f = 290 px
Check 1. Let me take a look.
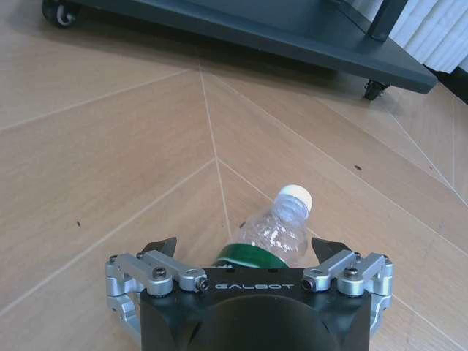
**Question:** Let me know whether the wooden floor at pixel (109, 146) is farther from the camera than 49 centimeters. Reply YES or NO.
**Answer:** NO

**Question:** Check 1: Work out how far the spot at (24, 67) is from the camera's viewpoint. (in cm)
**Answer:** 31 centimeters

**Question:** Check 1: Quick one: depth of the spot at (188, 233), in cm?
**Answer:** 24 centimeters

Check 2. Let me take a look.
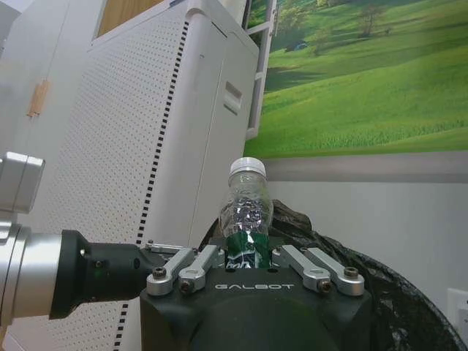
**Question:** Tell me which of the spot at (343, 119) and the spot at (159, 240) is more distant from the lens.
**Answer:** the spot at (343, 119)

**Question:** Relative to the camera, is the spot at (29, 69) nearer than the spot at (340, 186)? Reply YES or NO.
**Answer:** NO

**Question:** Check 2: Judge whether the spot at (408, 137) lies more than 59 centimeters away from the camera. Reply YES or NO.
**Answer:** YES

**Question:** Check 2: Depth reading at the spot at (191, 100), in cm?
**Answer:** 66 centimeters

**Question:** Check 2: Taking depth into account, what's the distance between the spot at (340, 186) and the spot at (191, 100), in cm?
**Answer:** 53 centimeters

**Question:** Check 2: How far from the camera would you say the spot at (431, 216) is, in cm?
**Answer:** 72 centimeters

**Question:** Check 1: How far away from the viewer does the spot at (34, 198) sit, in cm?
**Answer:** 22 centimeters

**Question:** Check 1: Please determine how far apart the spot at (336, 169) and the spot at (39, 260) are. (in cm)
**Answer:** 34 centimeters

